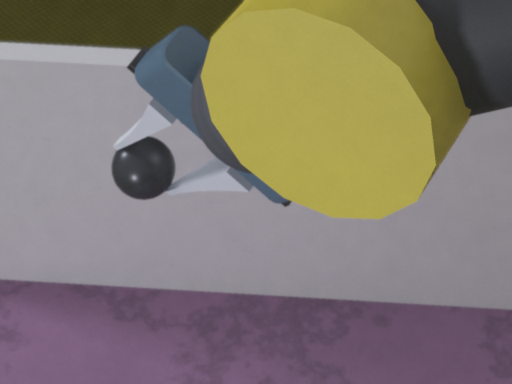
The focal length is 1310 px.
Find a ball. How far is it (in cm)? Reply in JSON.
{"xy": [143, 169], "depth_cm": 79.2}
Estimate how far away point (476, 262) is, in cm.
112.0
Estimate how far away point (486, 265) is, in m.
1.121
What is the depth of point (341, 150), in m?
0.532
